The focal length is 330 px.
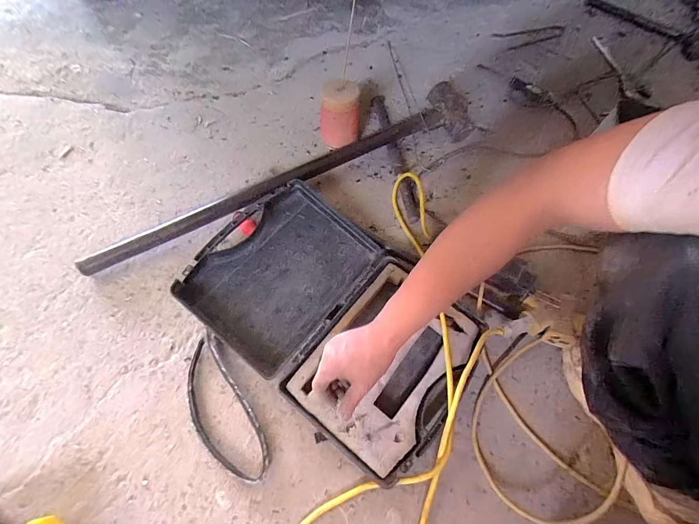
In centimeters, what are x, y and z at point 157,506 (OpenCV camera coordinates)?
(-26.4, 33.7, 45.1)

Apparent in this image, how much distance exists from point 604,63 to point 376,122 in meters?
0.683

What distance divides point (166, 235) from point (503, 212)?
58.2 centimetres

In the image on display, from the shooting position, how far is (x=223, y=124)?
792mm

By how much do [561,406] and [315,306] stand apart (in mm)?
439

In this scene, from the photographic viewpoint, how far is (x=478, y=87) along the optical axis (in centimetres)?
84.6

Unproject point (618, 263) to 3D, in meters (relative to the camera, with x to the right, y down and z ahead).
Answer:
(0.221, 0.001, 0.269)

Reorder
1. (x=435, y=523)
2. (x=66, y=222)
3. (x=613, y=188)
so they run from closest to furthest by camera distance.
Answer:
(x=613, y=188) → (x=435, y=523) → (x=66, y=222)

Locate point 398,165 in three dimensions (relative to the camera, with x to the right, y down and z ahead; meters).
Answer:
(0.110, -0.218, 0.739)

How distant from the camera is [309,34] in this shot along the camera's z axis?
95.6 cm

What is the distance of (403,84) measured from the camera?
85.8 cm

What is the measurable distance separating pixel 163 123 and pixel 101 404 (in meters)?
0.626

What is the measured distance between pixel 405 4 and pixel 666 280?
1091 mm

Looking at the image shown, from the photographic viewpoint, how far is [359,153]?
2.446 feet

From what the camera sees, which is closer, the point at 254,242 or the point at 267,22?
the point at 254,242

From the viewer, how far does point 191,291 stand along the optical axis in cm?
52.6

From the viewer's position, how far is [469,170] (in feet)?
2.440

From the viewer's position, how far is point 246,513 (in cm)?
45.2

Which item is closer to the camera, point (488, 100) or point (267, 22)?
point (488, 100)

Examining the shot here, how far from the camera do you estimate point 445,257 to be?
348mm

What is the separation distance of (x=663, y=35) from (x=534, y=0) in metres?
0.391

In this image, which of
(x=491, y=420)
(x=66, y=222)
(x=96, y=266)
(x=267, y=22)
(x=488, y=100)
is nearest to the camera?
(x=491, y=420)

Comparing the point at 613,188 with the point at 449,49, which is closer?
the point at 613,188
